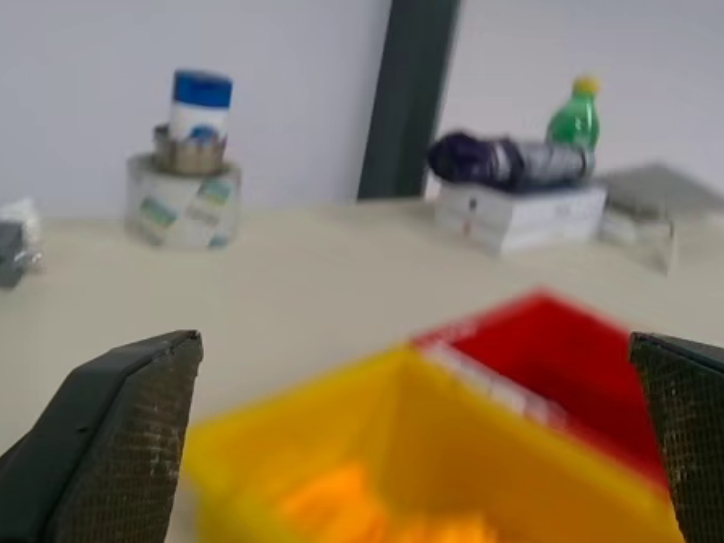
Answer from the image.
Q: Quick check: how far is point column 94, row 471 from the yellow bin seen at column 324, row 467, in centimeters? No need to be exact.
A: They're about 19 centimetres apart.
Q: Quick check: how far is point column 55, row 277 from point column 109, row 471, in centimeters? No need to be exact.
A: They're about 42 centimetres apart.
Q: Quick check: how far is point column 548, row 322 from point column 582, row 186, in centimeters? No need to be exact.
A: They're about 42 centimetres apart.
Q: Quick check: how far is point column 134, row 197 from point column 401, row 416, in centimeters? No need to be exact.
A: They're about 33 centimetres apart.
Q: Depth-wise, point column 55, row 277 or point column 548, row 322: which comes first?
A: Point column 548, row 322 is closest.
